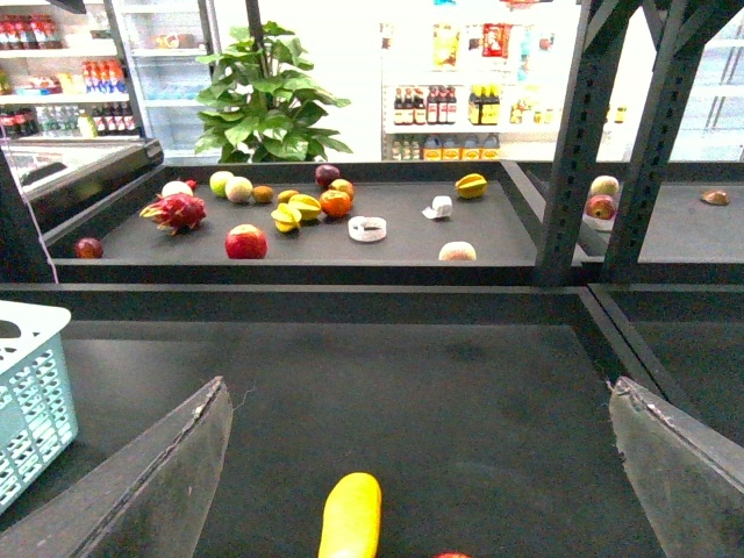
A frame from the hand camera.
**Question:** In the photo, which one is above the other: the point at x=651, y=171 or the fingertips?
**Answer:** The point at x=651, y=171 appears above the fingertips in the photo.

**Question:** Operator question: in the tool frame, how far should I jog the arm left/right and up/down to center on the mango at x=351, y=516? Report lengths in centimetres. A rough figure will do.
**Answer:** In the gripper's frame, pointing the fingers straight at the mango at x=351, y=516 calls for a shift of 3 centimetres to the left and 38 centimetres down.

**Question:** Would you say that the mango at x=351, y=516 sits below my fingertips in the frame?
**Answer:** Yes.

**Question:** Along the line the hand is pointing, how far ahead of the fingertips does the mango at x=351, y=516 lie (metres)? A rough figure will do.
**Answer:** The gripper's remaining advance to be level with the mango at x=351, y=516 is 0.22 metres.

